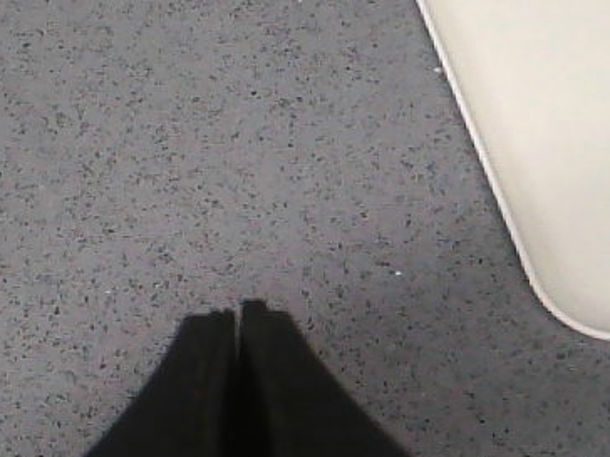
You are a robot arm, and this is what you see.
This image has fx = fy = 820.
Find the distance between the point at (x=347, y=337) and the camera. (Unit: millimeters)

That's 373 millimeters.

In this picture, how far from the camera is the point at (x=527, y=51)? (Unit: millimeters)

Close to 399 millimeters.

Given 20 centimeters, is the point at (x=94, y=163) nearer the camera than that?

no

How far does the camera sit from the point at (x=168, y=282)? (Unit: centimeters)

The point at (x=168, y=282) sits about 39.4 centimeters away.

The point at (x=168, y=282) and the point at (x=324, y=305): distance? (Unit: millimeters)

Just about 76 millimeters.

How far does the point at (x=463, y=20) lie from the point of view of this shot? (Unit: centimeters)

That's 40.9 centimeters.

